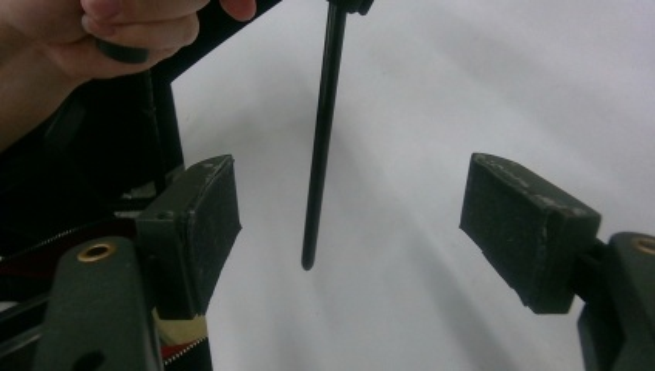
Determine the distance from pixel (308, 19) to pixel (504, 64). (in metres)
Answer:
Close to 0.212 m.
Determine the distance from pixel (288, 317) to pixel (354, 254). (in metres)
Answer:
Close to 0.050 m.
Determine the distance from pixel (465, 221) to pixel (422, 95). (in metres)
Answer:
Close to 0.141 m.
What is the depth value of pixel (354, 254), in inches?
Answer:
The depth is 7.3 in.
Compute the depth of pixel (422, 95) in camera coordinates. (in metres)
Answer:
Roughly 0.225 m from the viewpoint.
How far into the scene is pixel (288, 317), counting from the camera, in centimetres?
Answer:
The depth is 18.2 cm.
